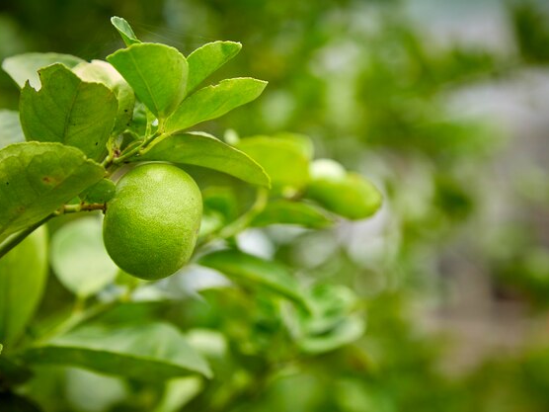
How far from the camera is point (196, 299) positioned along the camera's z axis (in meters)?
0.77

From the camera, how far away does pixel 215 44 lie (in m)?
0.28

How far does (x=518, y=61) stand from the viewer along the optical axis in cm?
129

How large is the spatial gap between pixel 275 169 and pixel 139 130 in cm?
15

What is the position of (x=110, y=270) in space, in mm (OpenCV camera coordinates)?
(-122, 48, 512)

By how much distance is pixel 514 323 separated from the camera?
332 cm

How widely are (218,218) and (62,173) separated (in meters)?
0.23

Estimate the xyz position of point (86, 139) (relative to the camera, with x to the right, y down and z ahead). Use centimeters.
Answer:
(-8, -3, 30)

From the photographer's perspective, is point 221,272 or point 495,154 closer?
point 221,272

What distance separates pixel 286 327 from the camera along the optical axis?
1.87ft

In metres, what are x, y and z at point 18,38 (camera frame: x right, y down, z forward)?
(-0.36, -0.23, 0.96)

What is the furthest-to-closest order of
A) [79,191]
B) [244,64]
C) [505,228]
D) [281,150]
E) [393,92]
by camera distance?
[505,228] → [393,92] → [244,64] → [281,150] → [79,191]

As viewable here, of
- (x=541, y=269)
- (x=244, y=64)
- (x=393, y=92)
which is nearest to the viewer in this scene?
(x=244, y=64)

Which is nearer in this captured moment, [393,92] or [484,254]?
[393,92]

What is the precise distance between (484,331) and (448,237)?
72.6 inches

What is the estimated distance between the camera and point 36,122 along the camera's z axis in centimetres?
30

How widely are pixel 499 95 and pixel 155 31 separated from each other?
222cm

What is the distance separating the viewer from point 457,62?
1231mm

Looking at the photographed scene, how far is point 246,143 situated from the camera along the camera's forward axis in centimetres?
45

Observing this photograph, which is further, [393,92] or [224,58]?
[393,92]

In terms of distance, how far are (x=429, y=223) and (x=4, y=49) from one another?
0.90 m

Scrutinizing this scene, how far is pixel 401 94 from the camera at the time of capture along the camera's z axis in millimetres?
1223

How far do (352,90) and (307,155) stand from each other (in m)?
0.79
